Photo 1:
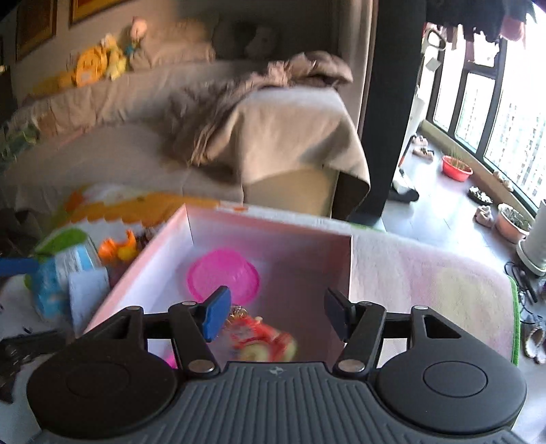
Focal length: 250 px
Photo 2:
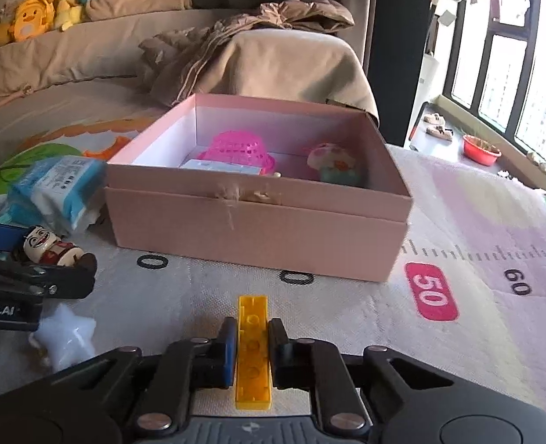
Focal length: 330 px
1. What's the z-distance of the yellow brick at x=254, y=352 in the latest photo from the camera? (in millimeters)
Estimated at 114 millimeters.
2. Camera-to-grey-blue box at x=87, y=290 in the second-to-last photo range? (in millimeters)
That's 201 millimeters.
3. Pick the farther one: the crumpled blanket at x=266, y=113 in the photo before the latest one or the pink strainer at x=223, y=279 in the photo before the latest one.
The more distant is the crumpled blanket.
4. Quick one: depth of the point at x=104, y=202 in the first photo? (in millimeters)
393 millimeters, roughly.
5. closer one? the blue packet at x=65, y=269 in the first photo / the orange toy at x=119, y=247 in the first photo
Going with the blue packet.
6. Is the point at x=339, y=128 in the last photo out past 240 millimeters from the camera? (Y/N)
Y
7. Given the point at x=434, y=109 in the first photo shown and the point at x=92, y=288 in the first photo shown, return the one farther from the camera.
It's the point at x=434, y=109 in the first photo shown.
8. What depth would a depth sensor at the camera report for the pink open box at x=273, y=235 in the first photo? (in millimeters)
That's 274 millimeters.
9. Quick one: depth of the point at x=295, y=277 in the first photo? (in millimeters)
That's 287 millimeters.
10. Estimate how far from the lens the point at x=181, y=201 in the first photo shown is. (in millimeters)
It's about 409 millimeters away.
